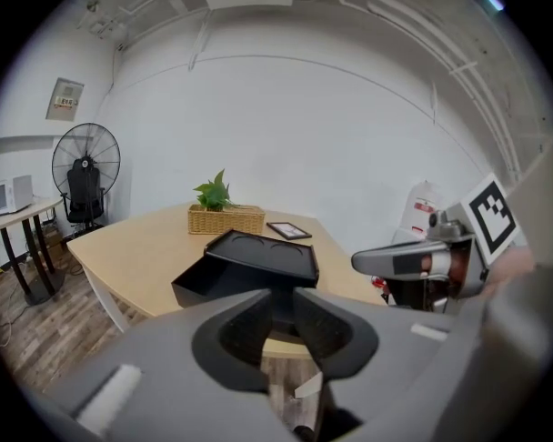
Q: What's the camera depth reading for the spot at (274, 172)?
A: 1033 millimetres
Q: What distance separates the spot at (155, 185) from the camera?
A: 1091 millimetres
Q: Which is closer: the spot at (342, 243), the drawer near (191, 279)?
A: the drawer near (191, 279)
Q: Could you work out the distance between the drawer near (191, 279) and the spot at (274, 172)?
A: 961 millimetres
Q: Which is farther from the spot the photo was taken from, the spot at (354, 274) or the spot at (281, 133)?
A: the spot at (281, 133)
